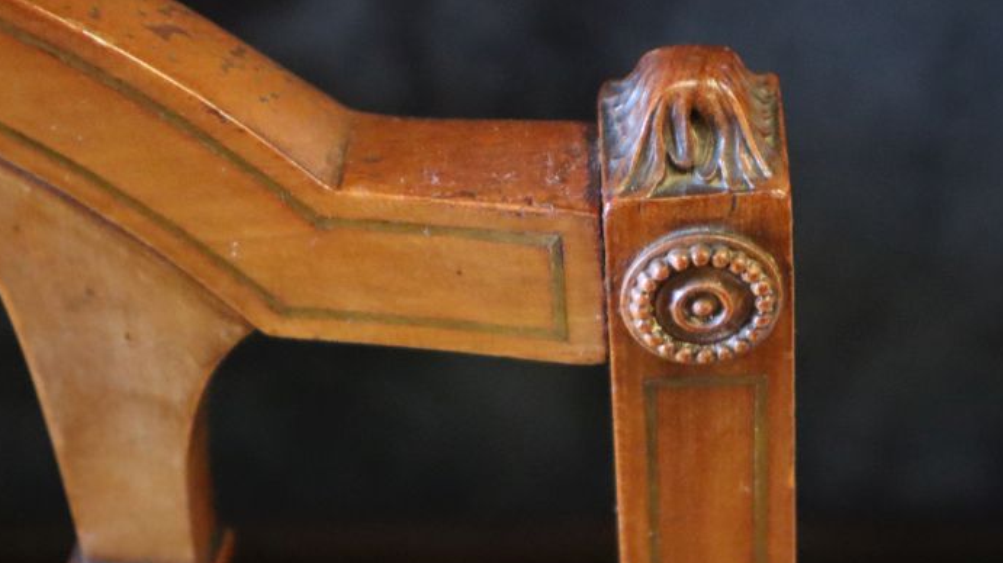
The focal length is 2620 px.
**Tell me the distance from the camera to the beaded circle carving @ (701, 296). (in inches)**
19.8 in

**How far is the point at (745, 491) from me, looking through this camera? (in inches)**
21.0 in

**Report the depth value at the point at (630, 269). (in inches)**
19.8 in

